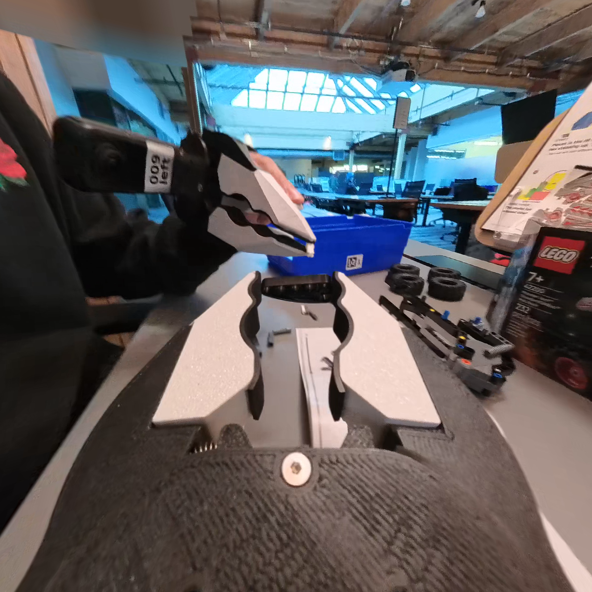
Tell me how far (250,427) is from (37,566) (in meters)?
0.164

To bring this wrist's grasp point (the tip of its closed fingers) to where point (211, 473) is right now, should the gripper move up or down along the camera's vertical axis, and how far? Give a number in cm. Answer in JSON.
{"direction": "down", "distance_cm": 4.9}

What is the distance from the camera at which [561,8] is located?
12.245ft

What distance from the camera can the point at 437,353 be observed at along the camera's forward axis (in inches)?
10.69

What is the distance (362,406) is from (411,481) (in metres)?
0.020

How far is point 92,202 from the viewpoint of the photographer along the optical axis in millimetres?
319

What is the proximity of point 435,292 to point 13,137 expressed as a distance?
56.0cm

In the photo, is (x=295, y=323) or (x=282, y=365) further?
(x=295, y=323)

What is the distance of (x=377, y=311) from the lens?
0.327 ft

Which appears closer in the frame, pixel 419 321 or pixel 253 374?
pixel 253 374

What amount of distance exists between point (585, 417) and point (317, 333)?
247 mm

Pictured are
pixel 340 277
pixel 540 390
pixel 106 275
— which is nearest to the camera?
pixel 340 277

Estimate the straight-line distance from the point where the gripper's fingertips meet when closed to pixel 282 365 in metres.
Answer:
0.143

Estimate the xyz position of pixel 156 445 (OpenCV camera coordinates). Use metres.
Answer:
(-0.032, 0.034, 0.057)

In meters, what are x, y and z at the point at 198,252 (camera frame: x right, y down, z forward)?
(-0.121, -0.054, 0.308)

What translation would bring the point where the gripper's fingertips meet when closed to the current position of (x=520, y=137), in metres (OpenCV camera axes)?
(1.390, -0.969, 1.384)

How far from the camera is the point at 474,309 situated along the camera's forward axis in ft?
1.277

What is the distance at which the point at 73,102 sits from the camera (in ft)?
12.791

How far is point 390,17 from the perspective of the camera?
4.038 metres

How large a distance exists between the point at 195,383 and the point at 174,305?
1.166 feet

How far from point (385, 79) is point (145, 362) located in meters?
6.042

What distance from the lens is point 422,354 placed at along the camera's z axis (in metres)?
0.081

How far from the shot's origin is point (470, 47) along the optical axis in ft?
14.292

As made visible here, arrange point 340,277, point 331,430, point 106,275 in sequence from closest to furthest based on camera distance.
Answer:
point 340,277 < point 331,430 < point 106,275

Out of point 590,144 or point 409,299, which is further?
point 590,144

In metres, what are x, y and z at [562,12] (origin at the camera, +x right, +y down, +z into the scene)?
(4.109, -4.360, 3.824)

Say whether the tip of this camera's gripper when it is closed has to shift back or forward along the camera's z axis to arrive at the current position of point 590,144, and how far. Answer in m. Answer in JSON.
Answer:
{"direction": "forward", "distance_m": 0.186}
